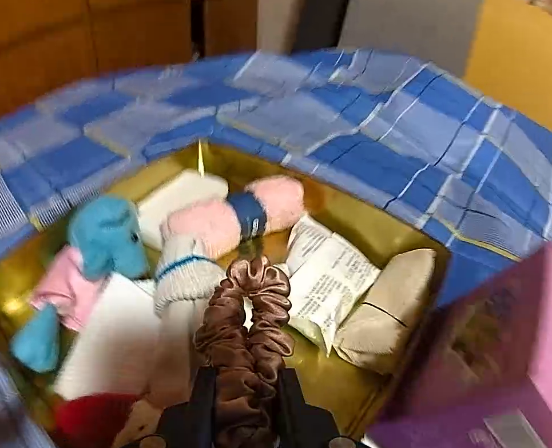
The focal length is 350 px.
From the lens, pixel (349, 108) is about 0.570 m away.
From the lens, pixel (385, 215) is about 0.287 m away.
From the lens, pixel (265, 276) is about 0.137 m away.
